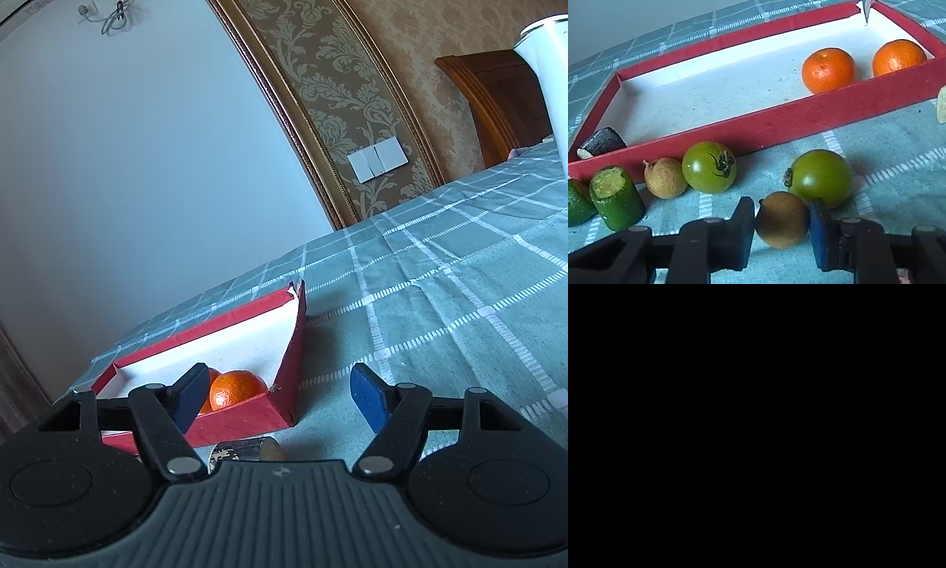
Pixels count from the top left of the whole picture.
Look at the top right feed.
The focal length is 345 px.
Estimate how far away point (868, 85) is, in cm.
22.7
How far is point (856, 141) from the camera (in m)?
0.230
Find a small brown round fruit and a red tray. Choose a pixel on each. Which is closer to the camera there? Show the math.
Small brown round fruit: at (782, 218), depth ≈ 15.5 cm
Red tray: at (770, 120), depth ≈ 22.8 cm
Depths: 15.5 < 22.8
Closer: small brown round fruit
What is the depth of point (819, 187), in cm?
17.3
